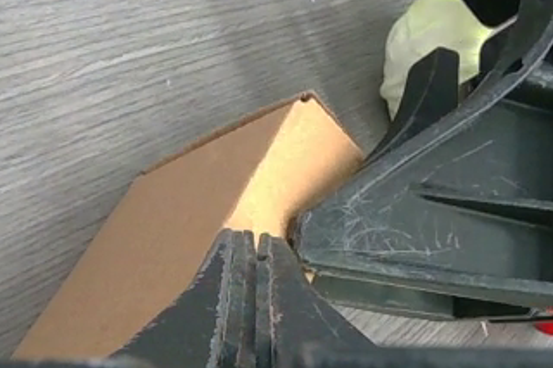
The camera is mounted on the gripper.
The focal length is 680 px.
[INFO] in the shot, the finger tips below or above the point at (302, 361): above
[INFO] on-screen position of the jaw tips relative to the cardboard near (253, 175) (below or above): below
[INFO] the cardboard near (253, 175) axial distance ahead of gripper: 2.5 cm
